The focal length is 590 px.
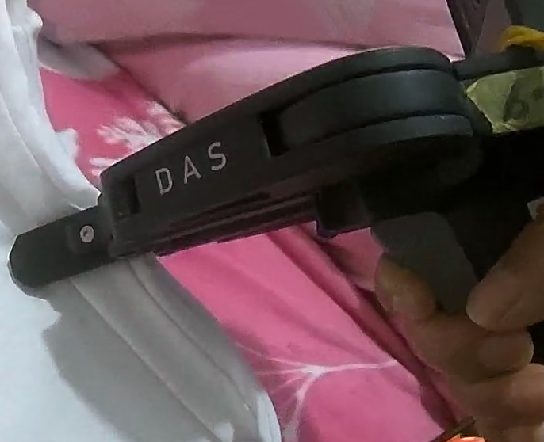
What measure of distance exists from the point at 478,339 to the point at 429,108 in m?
0.070

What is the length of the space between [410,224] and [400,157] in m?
0.043

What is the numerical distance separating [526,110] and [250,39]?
0.310 meters

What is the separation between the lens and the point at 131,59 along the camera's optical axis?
44.5 centimetres

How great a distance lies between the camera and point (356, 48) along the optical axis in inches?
15.40

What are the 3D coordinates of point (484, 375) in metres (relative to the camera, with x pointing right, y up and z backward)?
(0.058, -0.040, -0.149)

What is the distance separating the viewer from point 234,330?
319mm

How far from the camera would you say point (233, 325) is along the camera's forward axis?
0.321 metres

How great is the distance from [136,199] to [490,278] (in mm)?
88

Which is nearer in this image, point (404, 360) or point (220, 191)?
point (220, 191)

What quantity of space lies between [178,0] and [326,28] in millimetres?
101

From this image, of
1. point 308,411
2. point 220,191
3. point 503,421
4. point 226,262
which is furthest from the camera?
point 226,262

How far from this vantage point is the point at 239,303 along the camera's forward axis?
1.107 ft

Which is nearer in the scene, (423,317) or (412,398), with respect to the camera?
(423,317)

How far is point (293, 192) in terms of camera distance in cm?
12.8

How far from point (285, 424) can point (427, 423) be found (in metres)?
0.128

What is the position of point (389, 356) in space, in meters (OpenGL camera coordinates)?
(0.079, -0.089, -0.383)

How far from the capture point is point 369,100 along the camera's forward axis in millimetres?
110

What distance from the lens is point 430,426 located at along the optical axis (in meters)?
0.371

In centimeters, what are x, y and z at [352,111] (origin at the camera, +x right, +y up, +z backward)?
(1.5, 2.1, -11.0)

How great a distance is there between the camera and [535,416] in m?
0.139

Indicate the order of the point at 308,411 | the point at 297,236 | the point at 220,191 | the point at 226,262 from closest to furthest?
1. the point at 220,191
2. the point at 308,411
3. the point at 226,262
4. the point at 297,236

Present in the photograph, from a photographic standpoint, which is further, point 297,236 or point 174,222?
point 297,236
